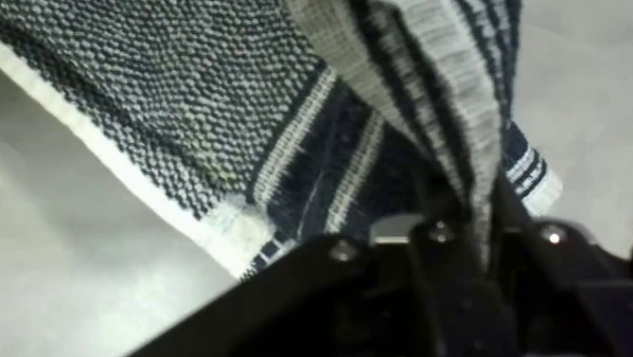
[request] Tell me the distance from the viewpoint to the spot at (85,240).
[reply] About 32.7 cm
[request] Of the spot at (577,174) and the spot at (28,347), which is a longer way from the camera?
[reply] The spot at (577,174)
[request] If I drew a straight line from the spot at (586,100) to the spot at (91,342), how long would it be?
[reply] About 29.4 cm
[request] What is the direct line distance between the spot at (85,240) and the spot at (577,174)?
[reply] About 27.2 cm
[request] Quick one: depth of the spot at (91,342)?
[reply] About 33.7 cm
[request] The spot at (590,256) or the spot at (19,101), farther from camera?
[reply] The spot at (19,101)
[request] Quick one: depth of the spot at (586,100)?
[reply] About 39.5 cm
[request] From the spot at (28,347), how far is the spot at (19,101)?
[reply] About 11.3 cm
